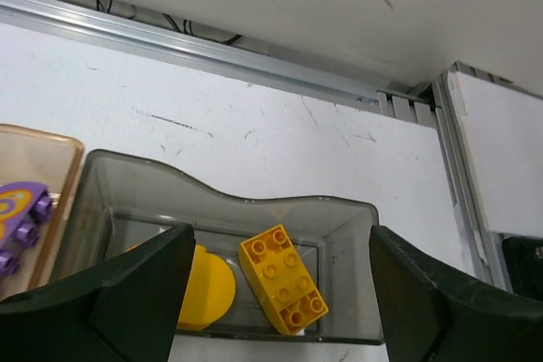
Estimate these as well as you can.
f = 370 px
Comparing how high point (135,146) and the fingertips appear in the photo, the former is higher.
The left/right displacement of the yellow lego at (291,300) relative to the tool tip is 0.4 centimetres to the right.
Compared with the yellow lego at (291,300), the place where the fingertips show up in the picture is higher.
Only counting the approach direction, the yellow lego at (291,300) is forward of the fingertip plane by 0.9 centimetres.
